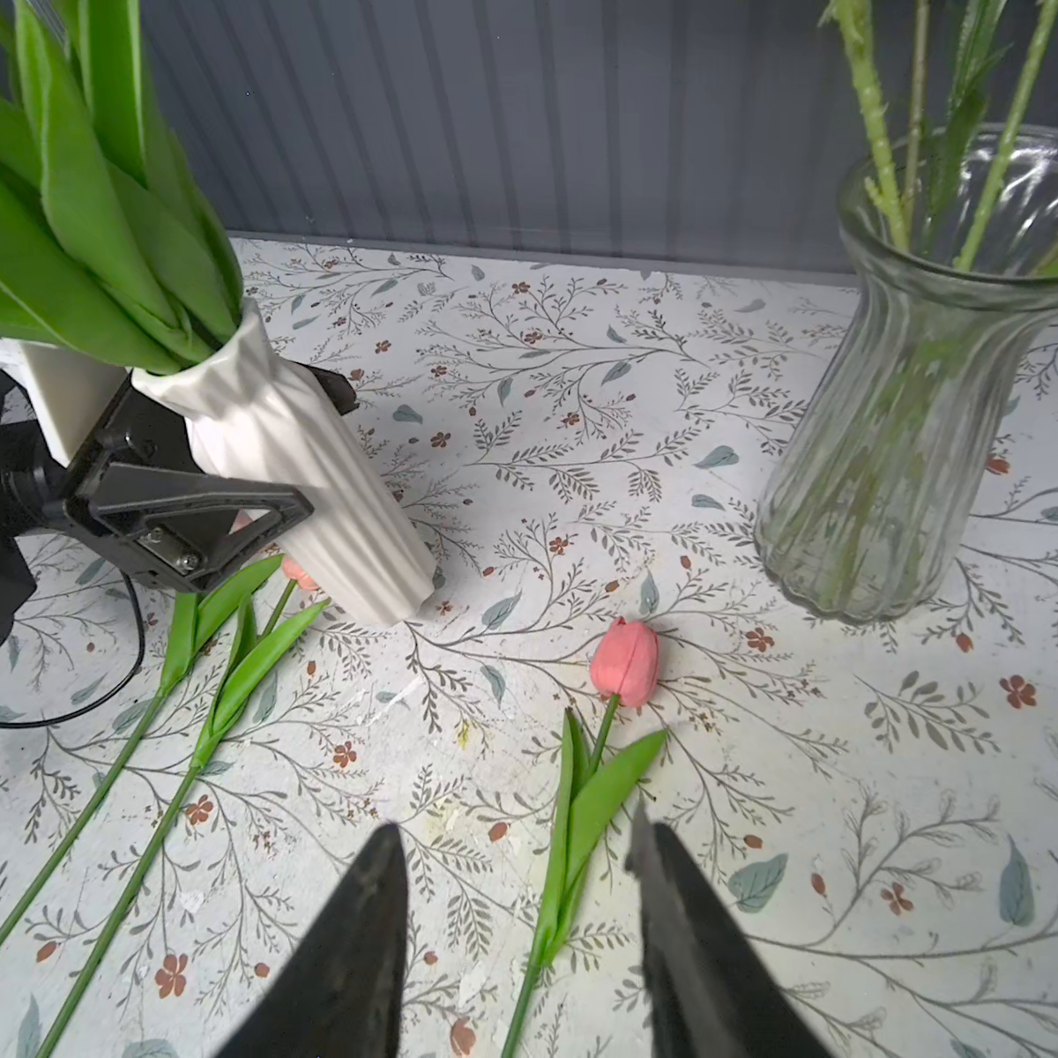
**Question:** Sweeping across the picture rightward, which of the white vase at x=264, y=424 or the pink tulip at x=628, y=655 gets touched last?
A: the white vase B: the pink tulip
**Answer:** B

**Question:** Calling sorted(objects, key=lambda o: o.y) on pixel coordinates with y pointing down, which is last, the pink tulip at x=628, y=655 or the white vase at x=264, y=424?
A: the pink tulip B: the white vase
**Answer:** A

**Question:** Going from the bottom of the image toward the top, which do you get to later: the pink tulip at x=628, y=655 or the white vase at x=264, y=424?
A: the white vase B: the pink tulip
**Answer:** A

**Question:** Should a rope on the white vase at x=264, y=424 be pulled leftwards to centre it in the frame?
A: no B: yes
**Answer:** A

